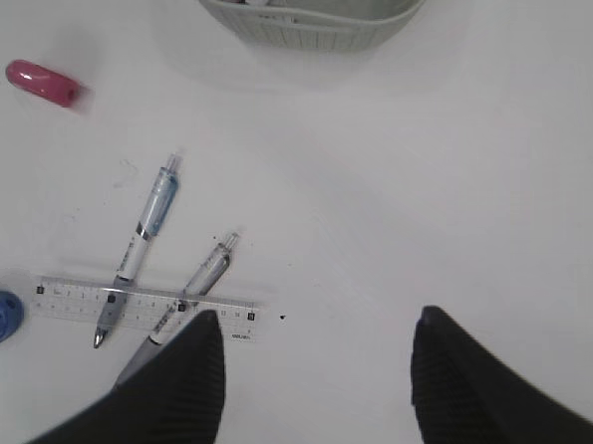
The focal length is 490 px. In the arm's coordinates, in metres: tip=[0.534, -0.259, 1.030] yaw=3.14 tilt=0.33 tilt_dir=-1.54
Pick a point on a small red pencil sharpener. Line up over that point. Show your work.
Small red pencil sharpener: at (25, 75)
Spot straight below the gripper: (313, 224)
Error right in the picture ~ -0.187 m
Error up in the picture ~ 0.103 m
Picture right, in the arm's axes = (cos(yaw), sin(yaw)) = (cos(3.14), sin(3.14)) = (-1.000, 0.002)
Picture up, in the arm's axes = (-sin(yaw), cos(yaw)) = (-0.002, -1.000)
Move = error right * picture right + error up * picture up = -0.187 * (-1.000, 0.002) + 0.103 * (-0.002, -1.000) = (0.187, -0.103) m
Goal = tip + move = (0.534, -0.259) + (0.187, -0.103) = (0.721, -0.362) m
Distance to move = sqrt(0.187**2 + (-0.103)**2) = 0.213 m
Already lined up (within 0.02 m)? 0.213 >= 0.02, so no
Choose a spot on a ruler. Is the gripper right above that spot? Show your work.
Ruler: at (63, 299)
Spot straight below the gripper: (313, 224)
Error right in the picture ~ -0.179 m
Error up in the picture ~ -0.051 m
Picture right, in the arm's axes = (cos(yaw), sin(yaw)) = (cos(3.14), sin(3.14)) = (-1.000, 0.002)
Picture up, in the arm's axes = (-sin(yaw), cos(yaw)) = (-0.002, -1.000)
Move = error right * picture right + error up * picture up = -0.179 * (-1.000, 0.002) + (-0.051) * (-0.002, -1.000) = (0.179, 0.051) m
Goal = tip + move = (0.534, -0.259) + (0.179, 0.051) = (0.713, -0.208) m
Distance to move = sqrt(0.179**2 + 0.051**2) = 0.186 m
Lined up (within 0.02 m)? 0.186 >= 0.02, so no
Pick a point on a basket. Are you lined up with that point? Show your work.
Basket: at (326, 25)
Spot straight below the gripper: (313, 224)
Error right in the picture ~ 0.008 m
Error up in the picture ~ 0.121 m
Picture right, in the arm's axes = (cos(yaw), sin(yaw)) = (cos(3.14), sin(3.14)) = (-1.000, 0.002)
Picture up, in the arm's axes = (-sin(yaw), cos(yaw)) = (-0.002, -1.000)
Move = error right * picture right + error up * picture up = 0.008 * (-1.000, 0.002) + 0.121 * (-0.002, -1.000) = (-0.008, -0.121) m
Goal = tip + move = (0.534, -0.259) + (-0.008, -0.121) = (0.526, -0.380) m
Distance to move = sqrt((-0.008)**2 + (-0.121)**2) = 0.121 m
Lined up (within 0.02 m)? 0.121 >= 0.02, so no
